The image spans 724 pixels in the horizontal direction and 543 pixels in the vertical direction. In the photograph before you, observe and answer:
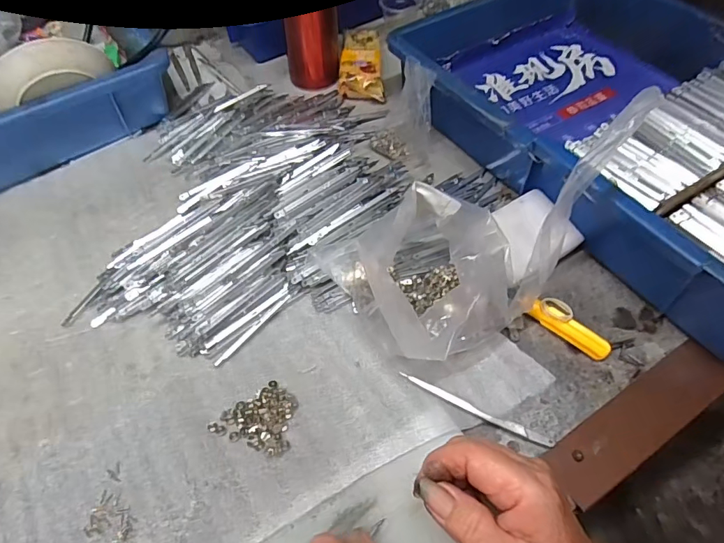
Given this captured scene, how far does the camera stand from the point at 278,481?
11.98 inches

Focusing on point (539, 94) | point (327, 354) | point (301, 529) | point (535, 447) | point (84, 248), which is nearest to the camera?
point (301, 529)

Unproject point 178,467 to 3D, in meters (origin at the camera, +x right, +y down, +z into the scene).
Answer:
(-0.122, 0.130, 0.311)

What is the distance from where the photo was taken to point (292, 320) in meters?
0.38

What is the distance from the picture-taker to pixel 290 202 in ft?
1.34

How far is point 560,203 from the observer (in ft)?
1.00

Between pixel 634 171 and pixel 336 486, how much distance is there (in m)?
0.34

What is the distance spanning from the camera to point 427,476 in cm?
25.1

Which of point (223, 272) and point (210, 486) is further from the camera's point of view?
point (223, 272)

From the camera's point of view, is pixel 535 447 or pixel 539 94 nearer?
pixel 535 447

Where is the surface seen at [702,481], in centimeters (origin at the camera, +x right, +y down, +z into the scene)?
(61.6, 38.2, 88.9)

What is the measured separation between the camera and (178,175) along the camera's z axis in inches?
18.35

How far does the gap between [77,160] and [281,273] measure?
27.3 centimetres

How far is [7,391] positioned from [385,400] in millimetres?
282

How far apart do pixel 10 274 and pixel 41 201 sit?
0.275 ft

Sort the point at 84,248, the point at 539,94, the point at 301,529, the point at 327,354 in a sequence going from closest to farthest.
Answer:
the point at 301,529
the point at 327,354
the point at 84,248
the point at 539,94

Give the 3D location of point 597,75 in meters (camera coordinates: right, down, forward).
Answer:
(0.266, -0.223, 0.552)

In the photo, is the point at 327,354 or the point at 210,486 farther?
the point at 327,354

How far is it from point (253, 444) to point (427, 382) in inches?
5.06

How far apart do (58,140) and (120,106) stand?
6.8 cm

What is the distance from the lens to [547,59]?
0.57m

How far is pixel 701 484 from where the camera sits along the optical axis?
2.912ft

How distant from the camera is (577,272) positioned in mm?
406
